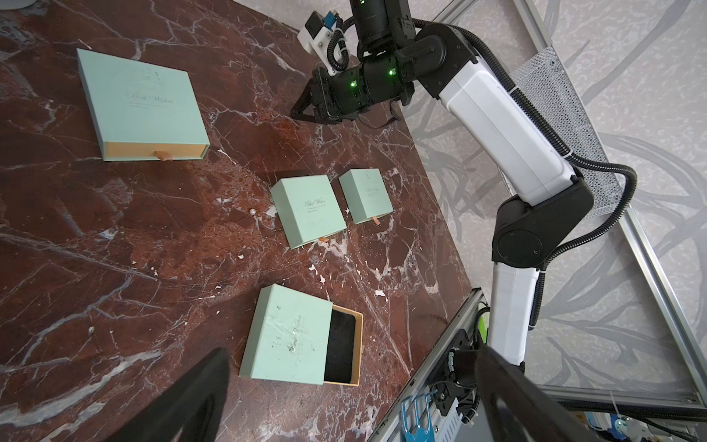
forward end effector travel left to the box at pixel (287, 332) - 14 centimeters
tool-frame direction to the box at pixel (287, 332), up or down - down
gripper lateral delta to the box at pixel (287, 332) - left 7 centimeters
